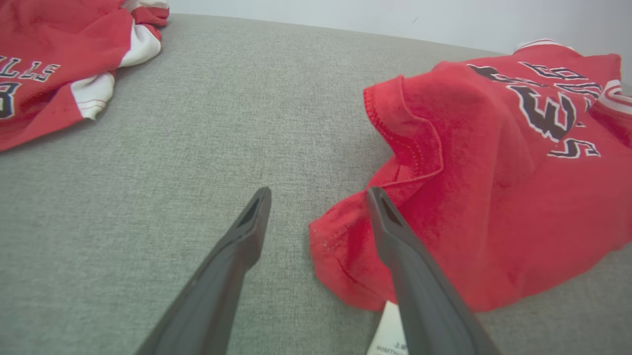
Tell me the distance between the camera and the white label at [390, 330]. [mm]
109
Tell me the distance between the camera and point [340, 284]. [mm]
116
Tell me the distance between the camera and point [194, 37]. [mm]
262
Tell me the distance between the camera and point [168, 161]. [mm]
145
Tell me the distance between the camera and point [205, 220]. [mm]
128
